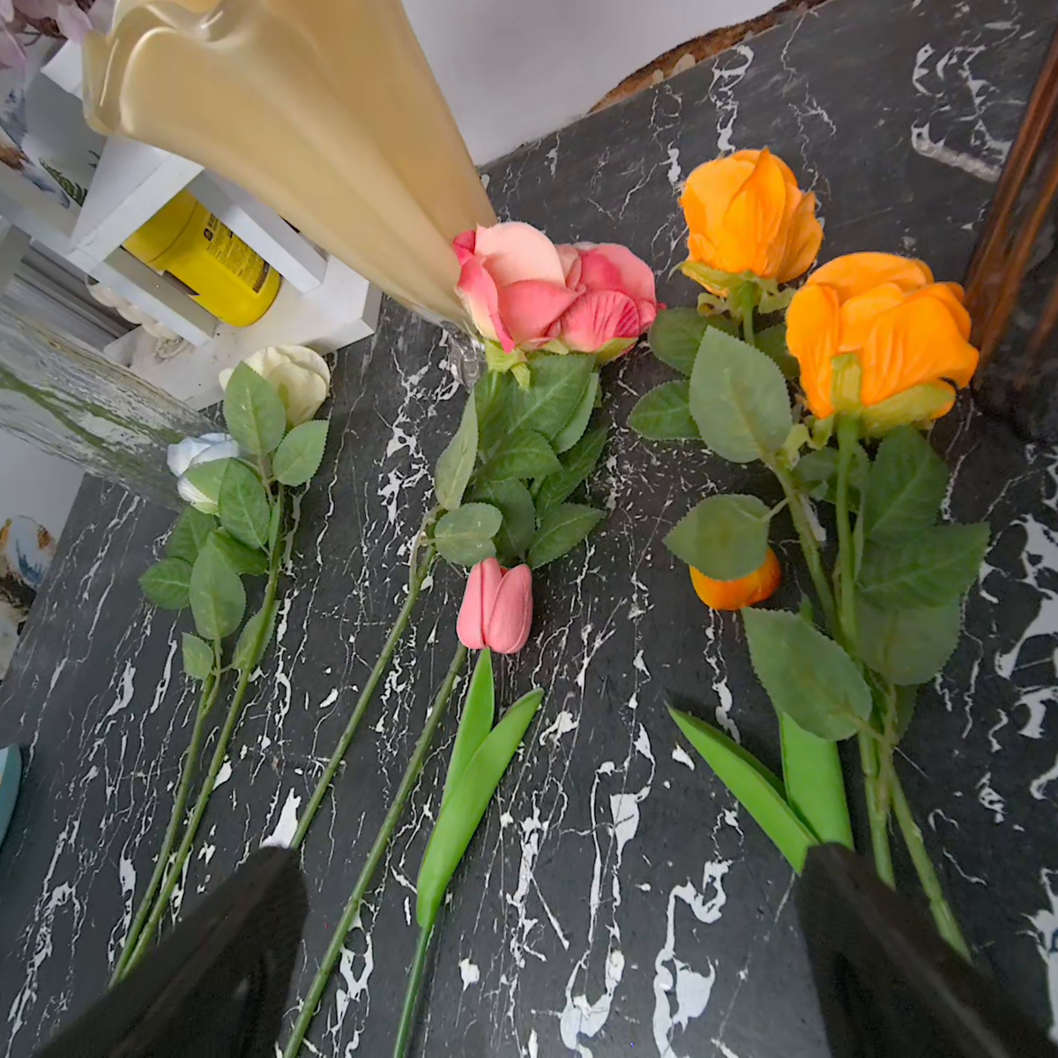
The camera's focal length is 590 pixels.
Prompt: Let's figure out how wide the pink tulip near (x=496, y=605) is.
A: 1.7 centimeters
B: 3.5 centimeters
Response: B

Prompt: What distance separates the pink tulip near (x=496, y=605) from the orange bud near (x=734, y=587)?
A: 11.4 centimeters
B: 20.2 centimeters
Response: A

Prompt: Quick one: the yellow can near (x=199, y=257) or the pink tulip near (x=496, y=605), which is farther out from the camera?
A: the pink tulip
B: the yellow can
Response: B

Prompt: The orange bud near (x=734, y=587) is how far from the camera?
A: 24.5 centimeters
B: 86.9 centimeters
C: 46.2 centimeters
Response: A

